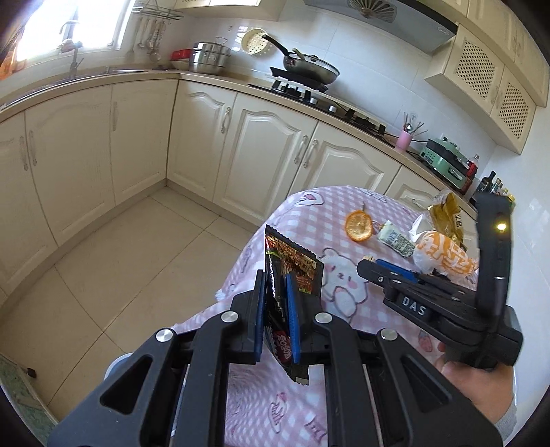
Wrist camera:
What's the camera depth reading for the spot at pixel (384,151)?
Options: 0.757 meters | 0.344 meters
0.757 meters
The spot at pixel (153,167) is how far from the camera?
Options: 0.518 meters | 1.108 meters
1.108 meters
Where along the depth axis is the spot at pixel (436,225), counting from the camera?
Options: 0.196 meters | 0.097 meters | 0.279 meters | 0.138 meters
0.279 meters
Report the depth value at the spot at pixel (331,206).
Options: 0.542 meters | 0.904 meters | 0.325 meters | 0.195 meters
0.325 meters
